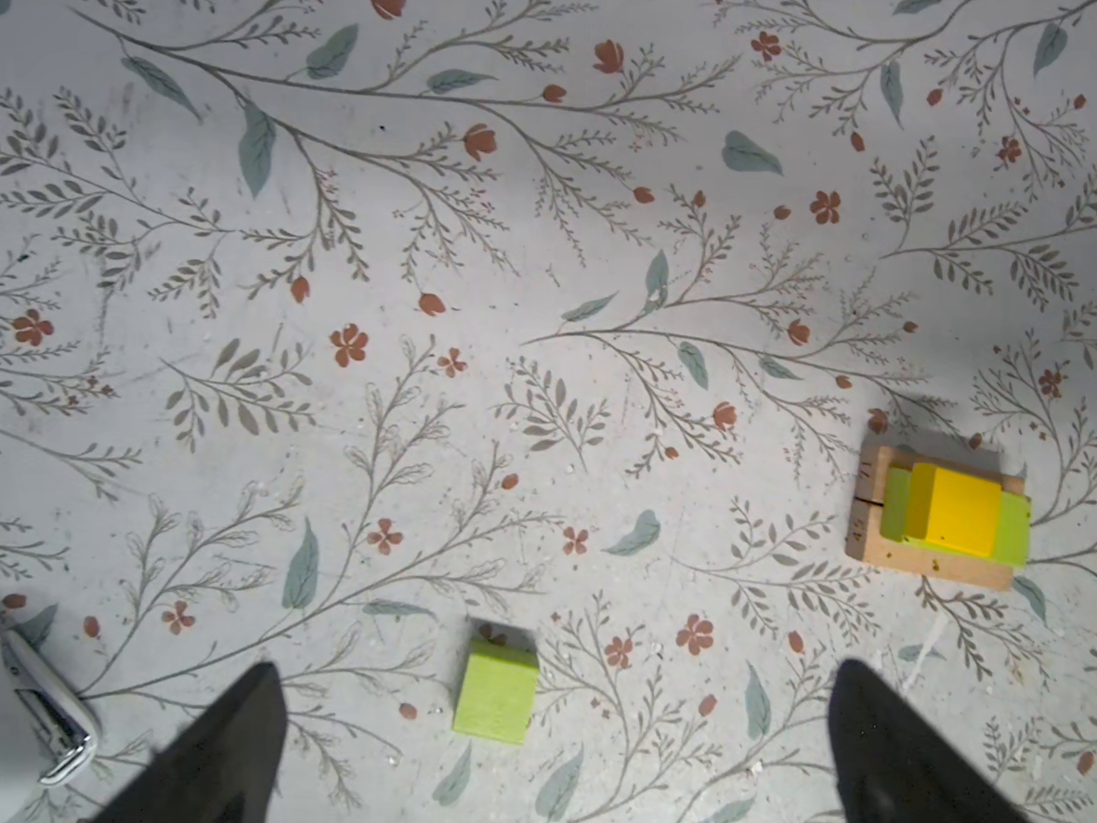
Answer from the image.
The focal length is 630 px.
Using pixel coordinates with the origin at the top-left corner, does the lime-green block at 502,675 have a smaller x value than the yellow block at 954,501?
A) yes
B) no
A) yes
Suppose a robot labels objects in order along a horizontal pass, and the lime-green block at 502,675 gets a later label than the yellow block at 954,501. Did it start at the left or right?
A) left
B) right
B) right
